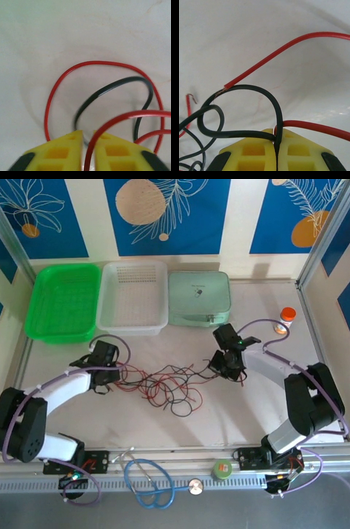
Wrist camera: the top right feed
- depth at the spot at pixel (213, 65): 13.3cm
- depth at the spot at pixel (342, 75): 10.0cm
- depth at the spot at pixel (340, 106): 10.7cm
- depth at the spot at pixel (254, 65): 11.8cm
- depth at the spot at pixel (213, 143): 16.8cm
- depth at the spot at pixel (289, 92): 11.7cm
